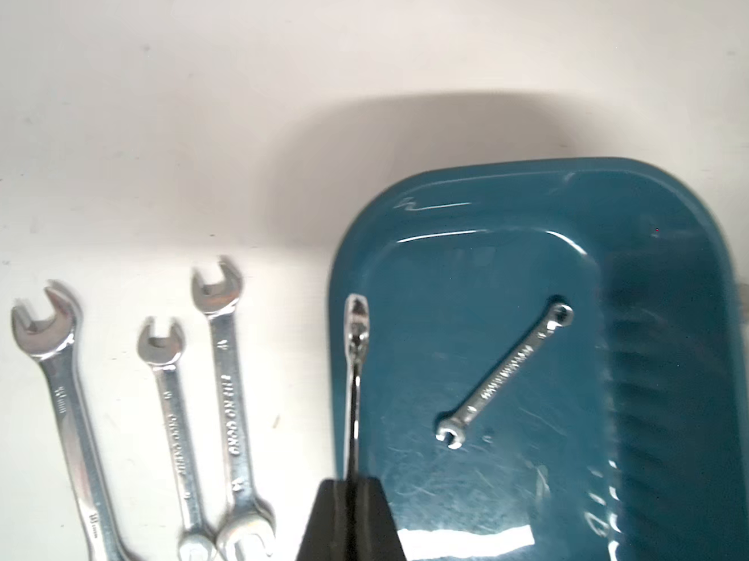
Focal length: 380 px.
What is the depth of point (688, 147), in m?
0.222
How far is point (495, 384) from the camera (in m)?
0.208
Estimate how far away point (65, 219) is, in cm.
20.7
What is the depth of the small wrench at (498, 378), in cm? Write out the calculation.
True span ≈ 9.8 cm
Endpoints: (443, 441), (565, 304)
Apparent span = √((565 − 443)² + (441 − 304)²) = 183 px
Distance = focal length × true span / apparent span = 380 × 9.8 / 183 = 20.3 cm
